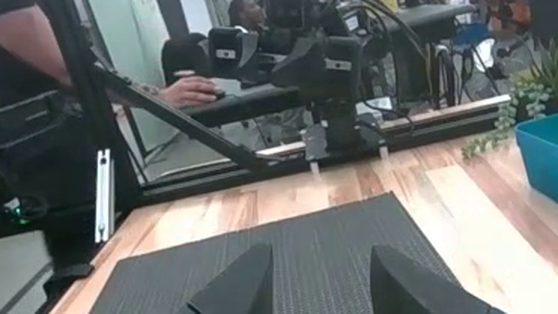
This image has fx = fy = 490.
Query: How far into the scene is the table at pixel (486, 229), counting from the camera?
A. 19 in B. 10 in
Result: A
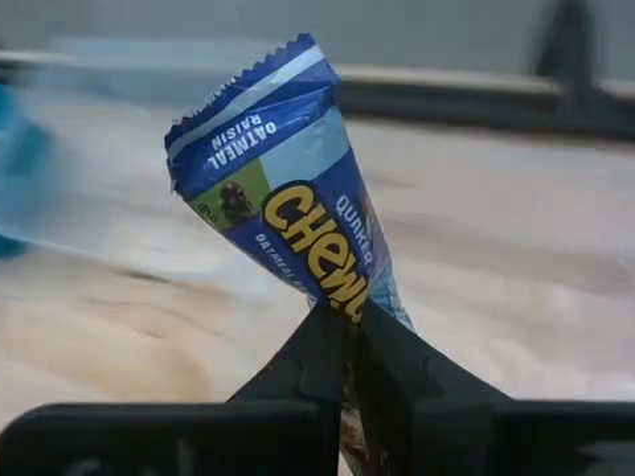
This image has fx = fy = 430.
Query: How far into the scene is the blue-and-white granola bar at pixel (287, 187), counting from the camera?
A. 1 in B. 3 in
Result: B
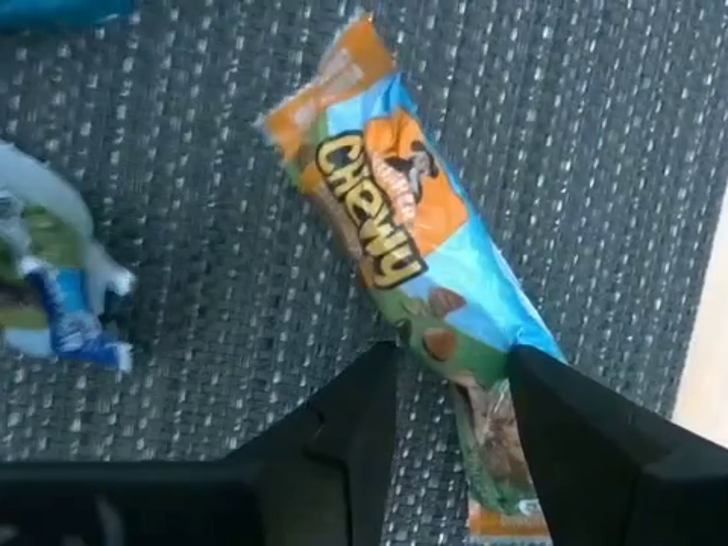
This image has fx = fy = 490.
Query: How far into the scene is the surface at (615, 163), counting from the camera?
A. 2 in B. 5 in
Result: B
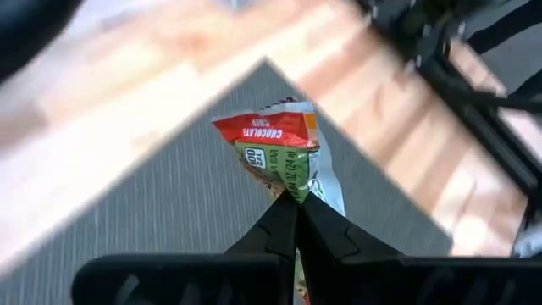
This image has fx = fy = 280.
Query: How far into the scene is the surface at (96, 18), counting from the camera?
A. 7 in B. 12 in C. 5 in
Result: B
